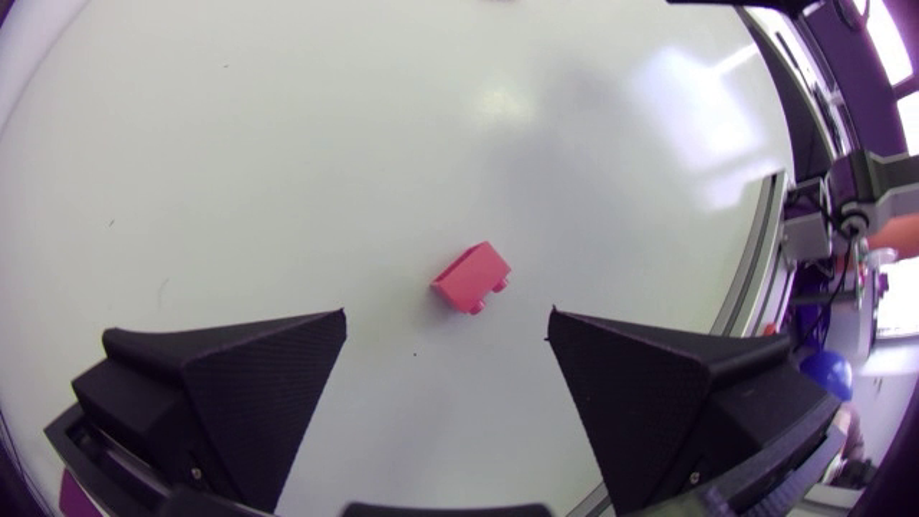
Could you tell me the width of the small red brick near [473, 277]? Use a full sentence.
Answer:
To fit around the small red brick near [473, 277], the fingers should spread 2 centimetres.
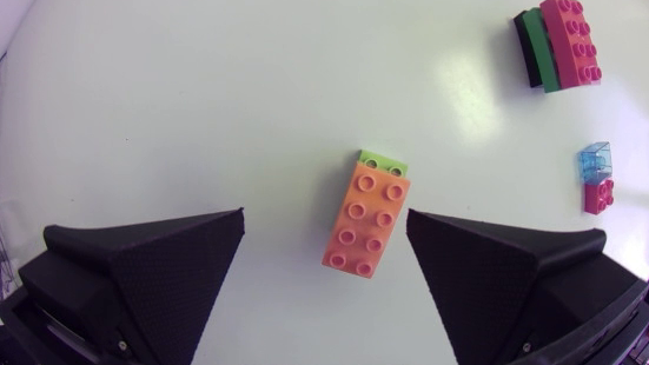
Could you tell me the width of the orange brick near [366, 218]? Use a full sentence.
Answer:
To fit around the orange brick near [366, 218], the fingers should spread 3 centimetres.
